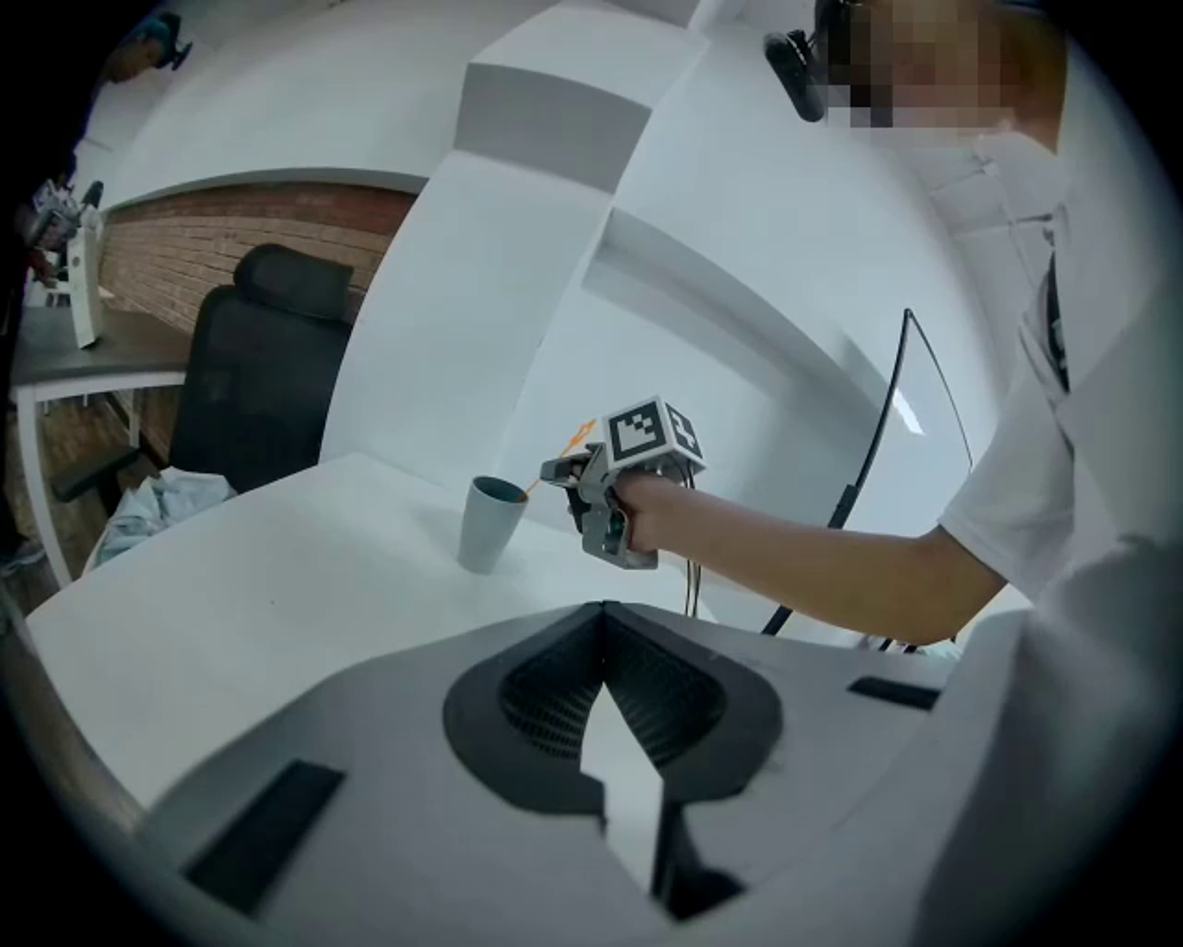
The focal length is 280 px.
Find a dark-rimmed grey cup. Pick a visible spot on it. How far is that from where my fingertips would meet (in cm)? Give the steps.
Where the fingertips would meet: pixel (614, 598), depth ≈ 11.0 cm
Dark-rimmed grey cup: pixel (492, 524), depth ≈ 33.8 cm
Ahead = object depth − fingertip depth = 33.8 − 11.0 = 22.8 cm
Right of the fingertips ≈ -13.8 cm
Down from the fingertips ≈ 1.5 cm
Distance = √(ahead² + right² + down²) = √(22.8² + (-13.8)² + 1.5²) = 26.7 cm
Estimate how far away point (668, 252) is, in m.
0.580
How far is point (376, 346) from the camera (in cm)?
46.8
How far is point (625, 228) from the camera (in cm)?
54.9
